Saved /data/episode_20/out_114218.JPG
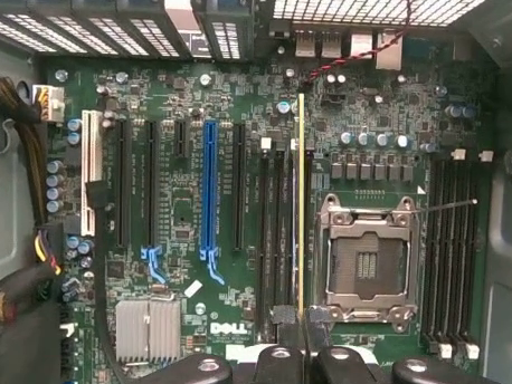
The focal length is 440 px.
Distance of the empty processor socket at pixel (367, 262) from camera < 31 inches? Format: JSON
{"answer": true}
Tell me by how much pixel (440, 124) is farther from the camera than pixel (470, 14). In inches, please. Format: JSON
{"answer_in": 2.8}
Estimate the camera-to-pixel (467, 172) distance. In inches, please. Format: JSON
{"answer_in": 12.5}
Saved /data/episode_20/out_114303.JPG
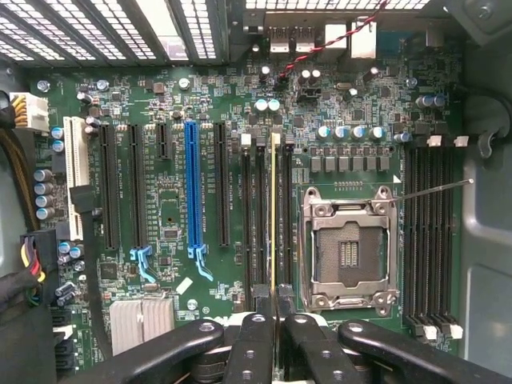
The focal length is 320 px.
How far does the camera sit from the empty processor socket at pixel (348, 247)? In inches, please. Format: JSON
{"answer_in": 9.5}
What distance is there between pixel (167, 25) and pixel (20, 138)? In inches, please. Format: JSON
{"answer_in": 5.2}
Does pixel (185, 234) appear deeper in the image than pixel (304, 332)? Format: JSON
{"answer": true}
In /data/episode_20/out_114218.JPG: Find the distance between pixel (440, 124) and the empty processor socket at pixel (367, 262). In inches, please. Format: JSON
{"answer_in": 4.5}
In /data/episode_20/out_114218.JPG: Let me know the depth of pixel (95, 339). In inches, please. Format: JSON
{"answer_in": 13.0}
